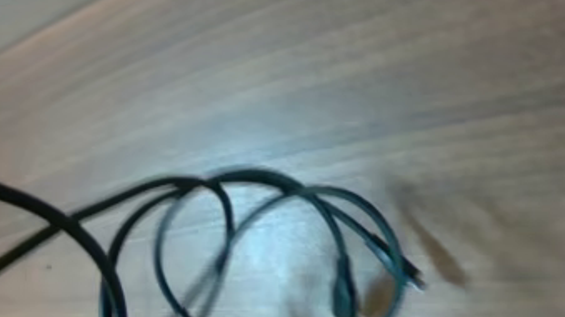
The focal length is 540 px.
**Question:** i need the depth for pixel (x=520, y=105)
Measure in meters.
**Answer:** 0.328 m

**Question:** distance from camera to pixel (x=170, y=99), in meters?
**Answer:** 0.520 m

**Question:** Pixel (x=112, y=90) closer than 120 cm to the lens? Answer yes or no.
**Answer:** Yes

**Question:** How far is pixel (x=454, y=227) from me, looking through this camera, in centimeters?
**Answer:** 33.8 cm

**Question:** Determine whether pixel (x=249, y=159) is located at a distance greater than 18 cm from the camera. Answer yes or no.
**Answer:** Yes

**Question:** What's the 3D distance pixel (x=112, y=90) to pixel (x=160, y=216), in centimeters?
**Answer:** 16.1 cm

